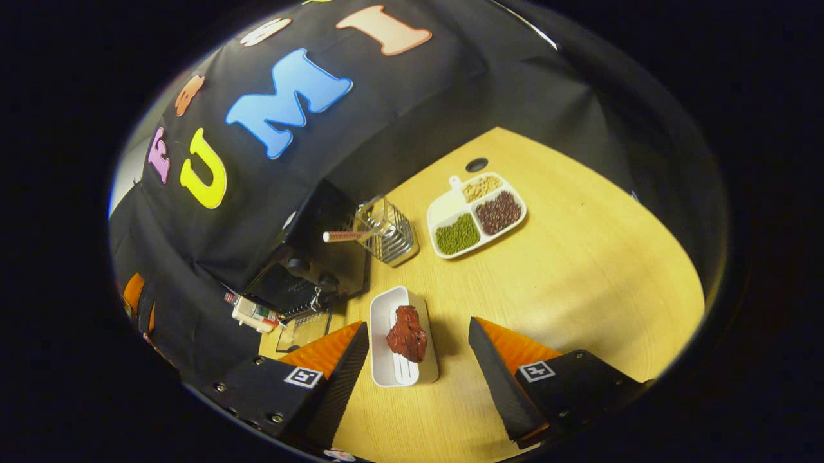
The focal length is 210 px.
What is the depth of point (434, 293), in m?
0.29
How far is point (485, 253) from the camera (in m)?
0.28
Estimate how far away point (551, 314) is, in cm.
17.1
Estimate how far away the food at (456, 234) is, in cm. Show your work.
True size ~ 6.9 cm
Opposite edges: (437, 244), (475, 226)
Size in the image = sqrt((475 - 437)**2 + (244 - 226)**2) = 42 px
Distance from the camera = focal length * true size / size in the image = 210 * 6.9 / 42 = 34.5 cm
